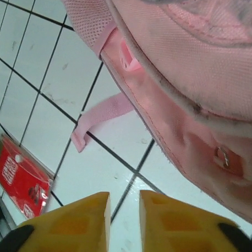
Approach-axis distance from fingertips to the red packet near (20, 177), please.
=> ~18.2 centimetres
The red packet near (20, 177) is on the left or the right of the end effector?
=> Left
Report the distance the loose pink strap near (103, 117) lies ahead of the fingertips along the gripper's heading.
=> ~14.7 centimetres
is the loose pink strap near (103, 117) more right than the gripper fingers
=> Nope
